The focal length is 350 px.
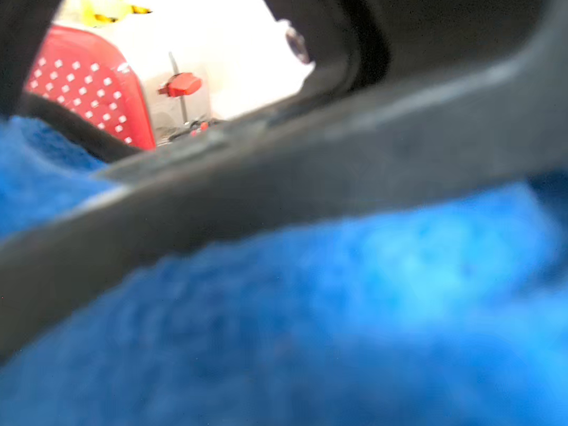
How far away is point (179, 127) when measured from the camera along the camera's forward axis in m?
0.457

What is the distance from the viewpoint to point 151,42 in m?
0.405

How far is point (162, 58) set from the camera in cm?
41.3

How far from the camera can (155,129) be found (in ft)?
1.357

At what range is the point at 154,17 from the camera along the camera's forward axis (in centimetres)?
43.8

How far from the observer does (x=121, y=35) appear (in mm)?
378

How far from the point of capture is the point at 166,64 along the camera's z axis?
1.373ft
